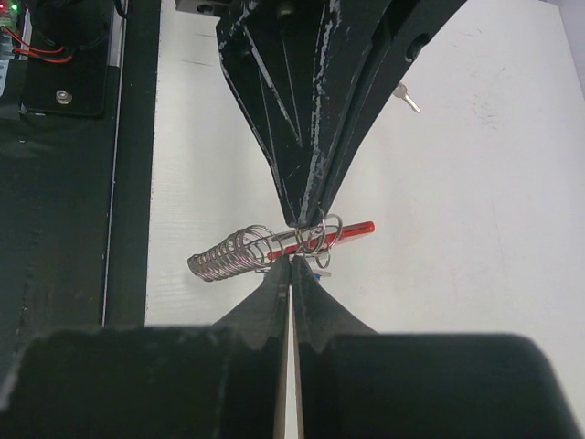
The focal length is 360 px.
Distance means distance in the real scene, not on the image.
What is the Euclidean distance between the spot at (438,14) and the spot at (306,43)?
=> 0.041 m
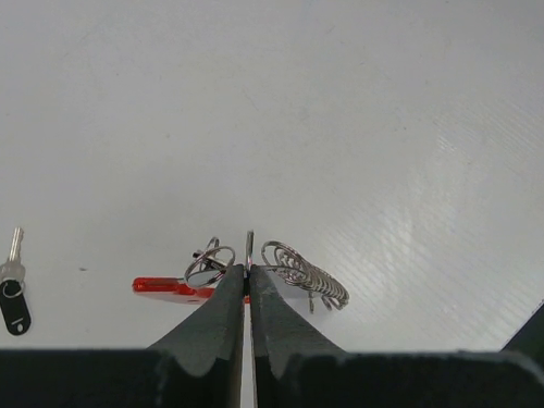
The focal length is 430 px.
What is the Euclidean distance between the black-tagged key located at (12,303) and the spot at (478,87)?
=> 0.421 m
